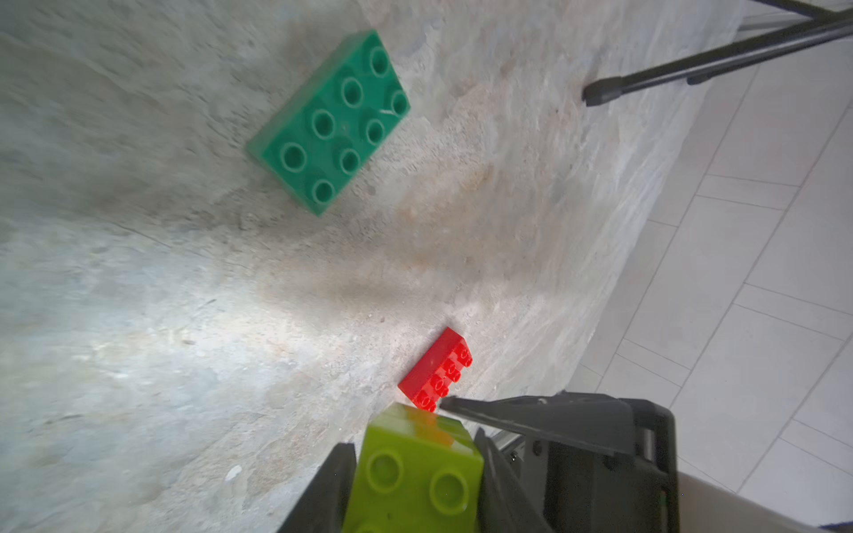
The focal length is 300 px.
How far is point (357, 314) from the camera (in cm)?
18.2
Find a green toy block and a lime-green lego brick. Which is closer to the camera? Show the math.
Green toy block: pixel (336, 121), depth ≈ 11.3 cm
Lime-green lego brick: pixel (419, 472), depth ≈ 7.0 cm
Comparison: 7.0 < 11.3
Closer: lime-green lego brick
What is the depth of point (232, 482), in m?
0.168
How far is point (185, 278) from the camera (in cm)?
11.7
